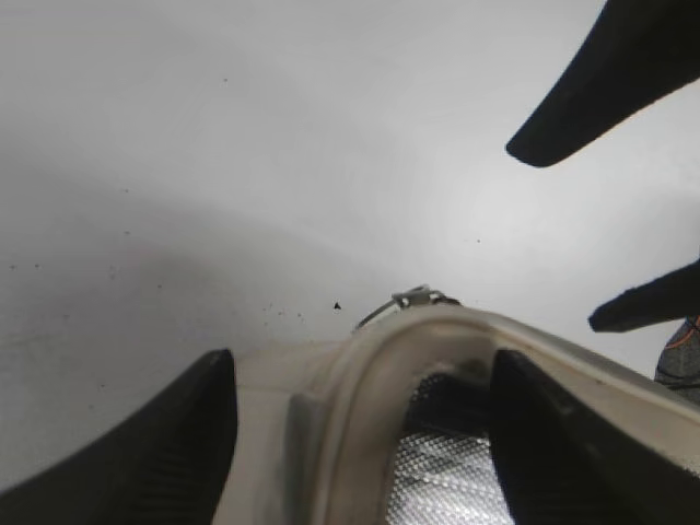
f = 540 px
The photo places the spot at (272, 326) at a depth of 0.26 m.
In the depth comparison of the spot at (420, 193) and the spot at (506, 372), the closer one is the spot at (506, 372).
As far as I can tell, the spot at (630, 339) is 0.33 m from the camera.
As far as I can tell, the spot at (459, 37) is 0.33 m from the camera.
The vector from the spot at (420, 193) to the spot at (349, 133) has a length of 0.05 m.
